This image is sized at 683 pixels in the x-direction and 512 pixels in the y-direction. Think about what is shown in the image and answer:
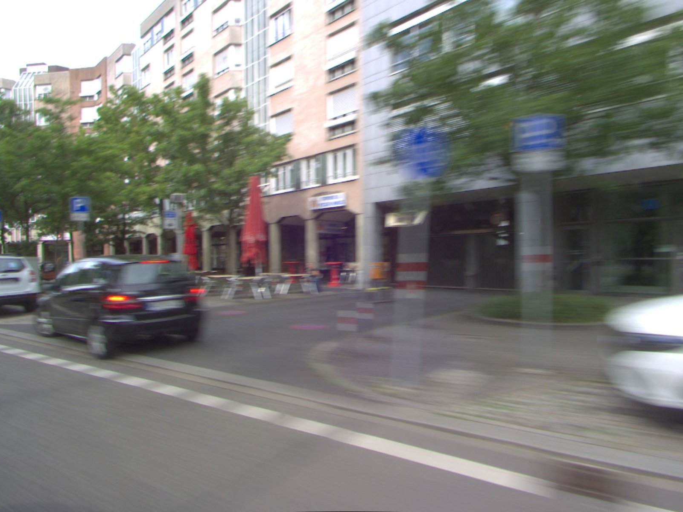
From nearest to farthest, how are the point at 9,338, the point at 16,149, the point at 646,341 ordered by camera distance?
the point at 646,341
the point at 9,338
the point at 16,149

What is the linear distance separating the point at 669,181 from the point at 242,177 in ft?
50.4

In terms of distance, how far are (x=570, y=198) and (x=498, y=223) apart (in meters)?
2.76

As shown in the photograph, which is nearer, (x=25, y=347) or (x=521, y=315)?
(x=25, y=347)

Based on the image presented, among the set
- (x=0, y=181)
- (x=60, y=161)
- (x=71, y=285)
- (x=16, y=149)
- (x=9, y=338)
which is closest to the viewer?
(x=71, y=285)

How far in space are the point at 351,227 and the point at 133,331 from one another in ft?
57.6

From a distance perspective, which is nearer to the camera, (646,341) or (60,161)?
(646,341)

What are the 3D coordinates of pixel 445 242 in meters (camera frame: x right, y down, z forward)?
(5.68, -0.68, 22.81)

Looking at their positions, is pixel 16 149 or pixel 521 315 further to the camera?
pixel 16 149

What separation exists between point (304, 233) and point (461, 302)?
13724 millimetres

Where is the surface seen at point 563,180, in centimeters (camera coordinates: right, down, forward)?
(602, -197, 1137)

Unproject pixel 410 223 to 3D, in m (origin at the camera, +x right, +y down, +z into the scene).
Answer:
(3.38, -1.52, 20.44)

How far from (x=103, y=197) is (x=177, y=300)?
32.3ft

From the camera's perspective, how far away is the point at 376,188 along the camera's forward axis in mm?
18188

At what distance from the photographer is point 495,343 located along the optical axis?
734cm

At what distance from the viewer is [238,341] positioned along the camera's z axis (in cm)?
780

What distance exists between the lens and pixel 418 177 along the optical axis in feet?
15.6

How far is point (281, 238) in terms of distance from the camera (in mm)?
27247

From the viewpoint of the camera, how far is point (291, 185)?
23.4 meters

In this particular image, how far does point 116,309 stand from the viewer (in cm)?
645

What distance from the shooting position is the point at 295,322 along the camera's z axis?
9.91 metres

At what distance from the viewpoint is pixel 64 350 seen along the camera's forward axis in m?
7.34

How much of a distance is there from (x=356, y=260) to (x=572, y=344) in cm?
1693
